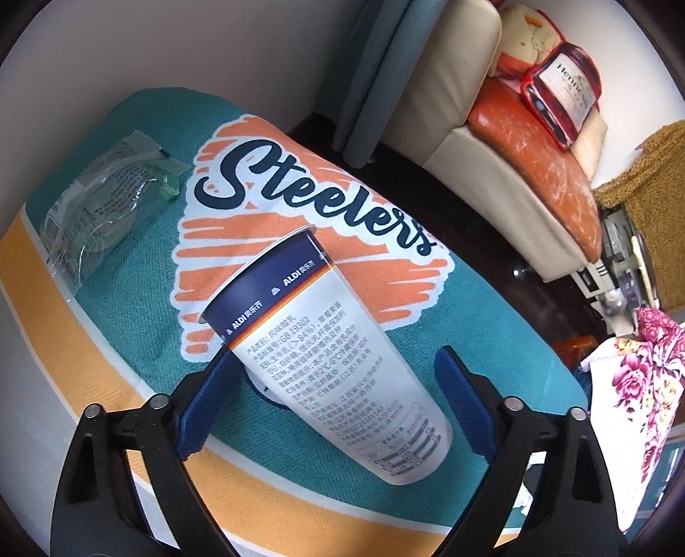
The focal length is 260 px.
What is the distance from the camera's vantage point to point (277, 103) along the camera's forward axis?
1.664ft

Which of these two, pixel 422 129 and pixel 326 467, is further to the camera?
pixel 422 129

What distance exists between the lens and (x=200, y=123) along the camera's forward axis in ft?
0.47

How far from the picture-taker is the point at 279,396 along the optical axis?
85mm

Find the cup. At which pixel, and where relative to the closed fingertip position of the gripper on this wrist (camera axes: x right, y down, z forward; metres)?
(338, 363), offset (0.001, -0.008, -0.052)

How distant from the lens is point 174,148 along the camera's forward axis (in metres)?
0.13

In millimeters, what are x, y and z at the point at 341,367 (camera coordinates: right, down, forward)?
(2, 28, 79)

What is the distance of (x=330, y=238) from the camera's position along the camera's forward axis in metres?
0.14

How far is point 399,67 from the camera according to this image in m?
0.41

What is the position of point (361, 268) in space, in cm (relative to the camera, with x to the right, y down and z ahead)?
(1.4, -0.6, 14.0)

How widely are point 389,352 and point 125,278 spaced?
133mm

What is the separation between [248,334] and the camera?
7.6 cm

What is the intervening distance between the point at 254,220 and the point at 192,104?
0.13 meters

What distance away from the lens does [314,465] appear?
0.352 feet

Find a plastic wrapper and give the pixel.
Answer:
[102,206]

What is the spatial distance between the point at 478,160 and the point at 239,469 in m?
0.75

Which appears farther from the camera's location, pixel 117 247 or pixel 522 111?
pixel 522 111

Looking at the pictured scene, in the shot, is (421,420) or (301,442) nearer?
(421,420)

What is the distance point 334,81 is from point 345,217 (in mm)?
667
